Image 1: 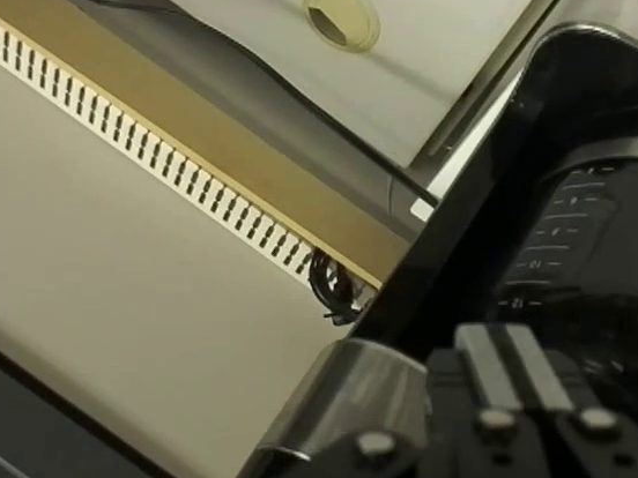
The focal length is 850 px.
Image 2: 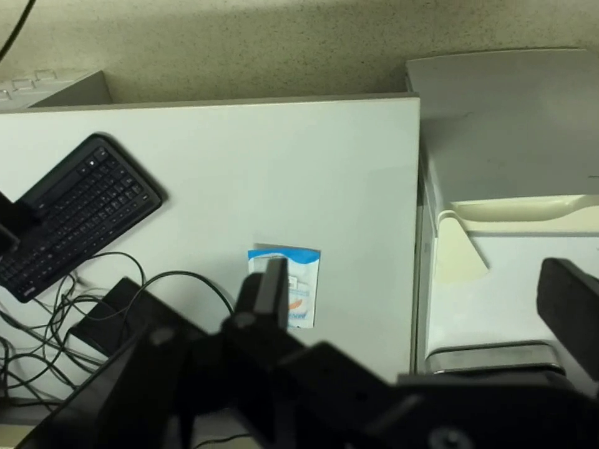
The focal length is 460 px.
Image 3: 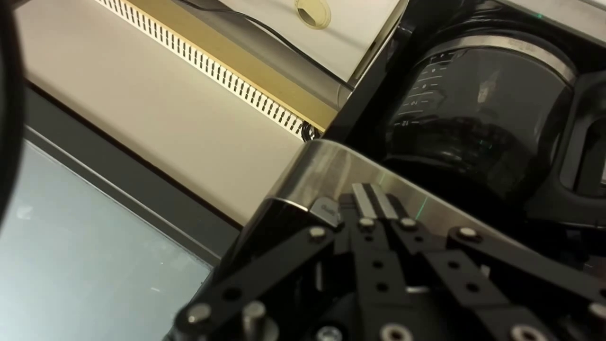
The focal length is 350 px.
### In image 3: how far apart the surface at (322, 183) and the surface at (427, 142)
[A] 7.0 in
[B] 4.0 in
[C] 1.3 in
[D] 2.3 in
B

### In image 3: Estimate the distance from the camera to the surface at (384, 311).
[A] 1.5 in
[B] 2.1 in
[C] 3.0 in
C

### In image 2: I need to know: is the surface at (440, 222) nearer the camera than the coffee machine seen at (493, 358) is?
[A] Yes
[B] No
A

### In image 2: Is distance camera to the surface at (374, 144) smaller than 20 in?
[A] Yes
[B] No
B

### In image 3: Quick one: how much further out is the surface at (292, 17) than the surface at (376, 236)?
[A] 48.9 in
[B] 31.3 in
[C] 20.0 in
C

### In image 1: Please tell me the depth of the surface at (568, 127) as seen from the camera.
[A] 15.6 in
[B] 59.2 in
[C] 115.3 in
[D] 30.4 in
A

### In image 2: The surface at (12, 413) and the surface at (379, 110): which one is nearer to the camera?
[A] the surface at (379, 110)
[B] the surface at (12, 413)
A

